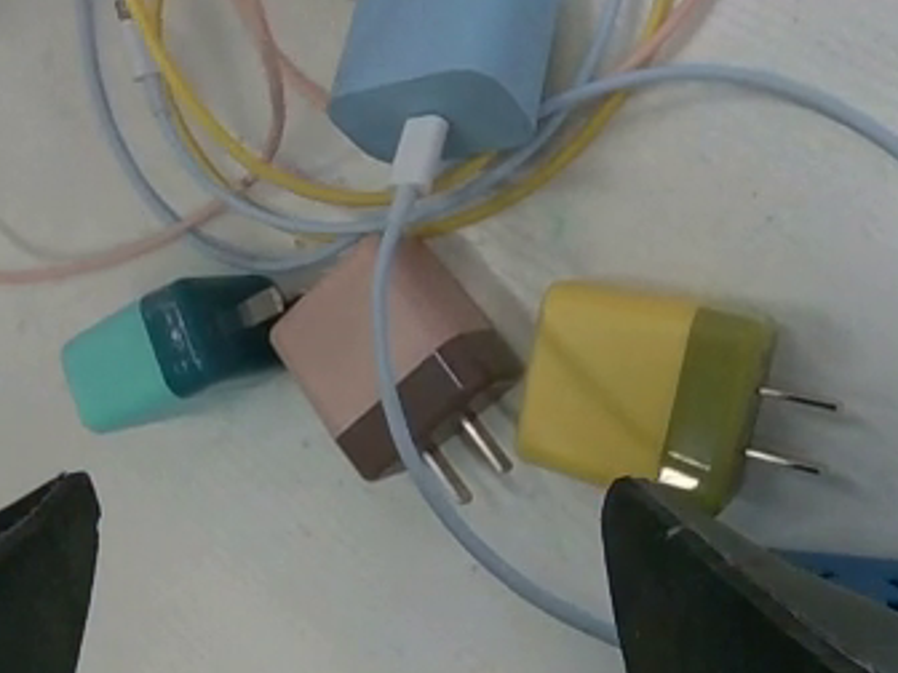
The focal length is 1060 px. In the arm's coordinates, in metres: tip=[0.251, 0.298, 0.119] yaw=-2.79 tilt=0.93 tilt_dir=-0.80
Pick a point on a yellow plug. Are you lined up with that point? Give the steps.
Yellow plug: at (648, 385)
Spot straight below the gripper: (537, 444)
Offset right in the image ≈ 0.023 m
Offset up in the image ≈ 0.013 m
Image right, in the arm's axes = (cos(yaw), sin(yaw)) = (cos(-2.79), sin(-2.79)) = (-0.939, -0.344)
Image up, in the arm's axes = (-sin(yaw), cos(yaw)) = (0.344, -0.939)
Move = offset right × image right + offset up × image up = 0.023 × (-0.939, -0.344) + 0.013 × (0.344, -0.939) = (-0.017, -0.020) m
Target = tip + move = (0.251, 0.298) + (-0.017, -0.020) = (0.234, 0.278) m
Length of the move = √((-0.017)² + (-0.020)²) = 0.026 m
Lined up (within 0.02 m)? 0.026 ≥ 0.02, so no
